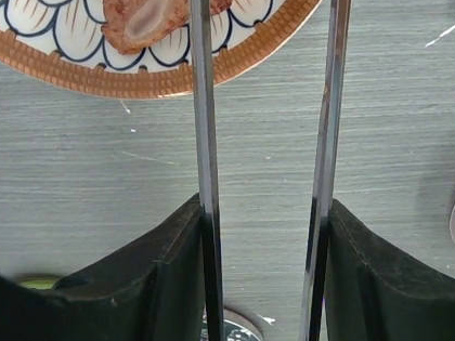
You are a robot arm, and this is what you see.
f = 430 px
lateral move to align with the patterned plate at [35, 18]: Left: 11 cm.
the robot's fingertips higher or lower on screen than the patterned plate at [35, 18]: Lower.
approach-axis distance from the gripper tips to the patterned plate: 10 cm.
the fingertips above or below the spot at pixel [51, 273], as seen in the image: Above.
